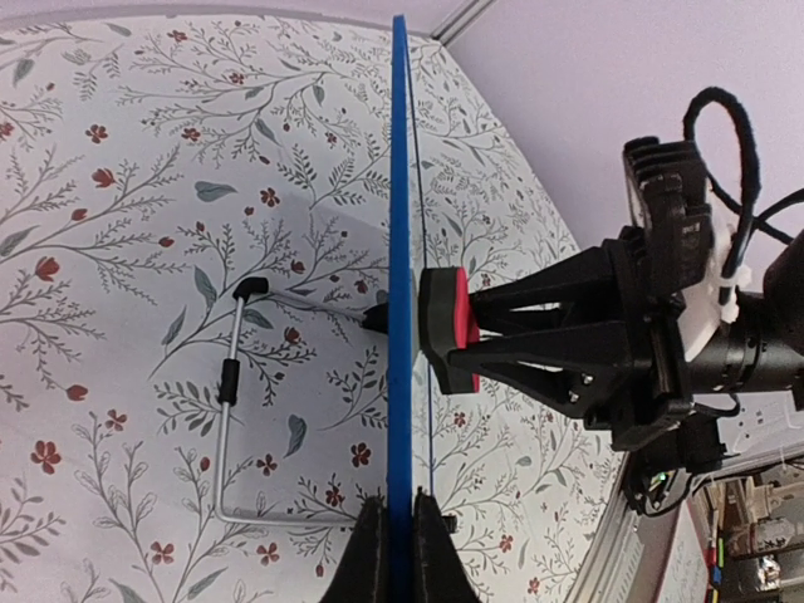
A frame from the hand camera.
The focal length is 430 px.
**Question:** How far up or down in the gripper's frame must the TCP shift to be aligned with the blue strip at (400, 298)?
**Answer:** up: 3.9 cm

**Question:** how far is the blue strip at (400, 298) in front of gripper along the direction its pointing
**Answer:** 3.7 cm

